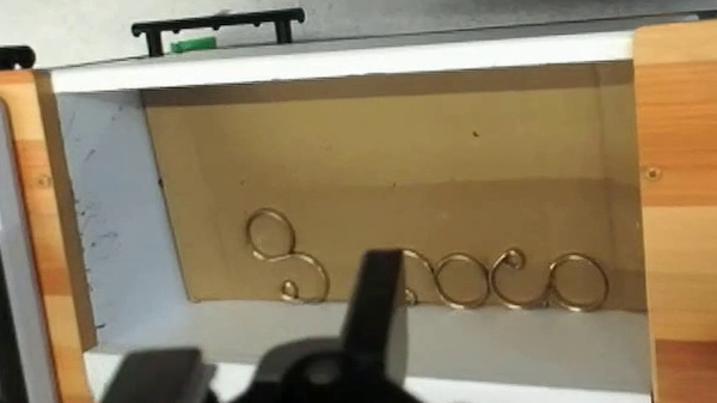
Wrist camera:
**What's the camera's distance to the surface at column 255, row 212?
A: 2.5 in
B: 22.8 in
C: 10.9 in
D: 5.2 in**
B

**The surface at column 159, row 286 or the surface at column 263, row 6: which one is farther away from the camera?
A: the surface at column 159, row 286
B: the surface at column 263, row 6**
B

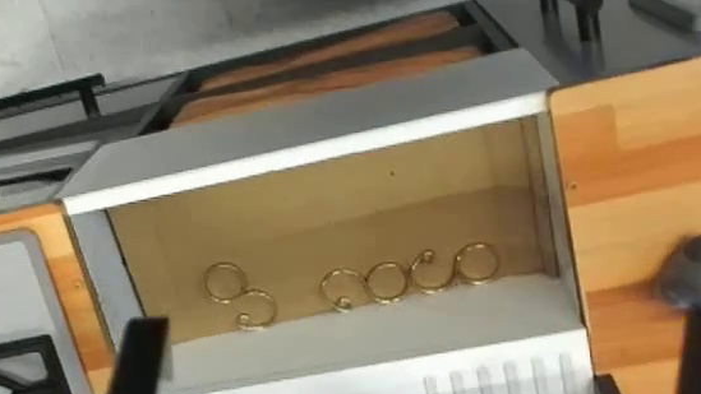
**What's the camera's distance to the surface at column 267, row 180?
A: 10.4 in
B: 44.5 in
C: 27.4 in
D: 16.9 in**
C

**The surface at column 68, row 92 or the surface at column 512, row 268: which one is farther away from the camera?
A: the surface at column 68, row 92
B: the surface at column 512, row 268**
A

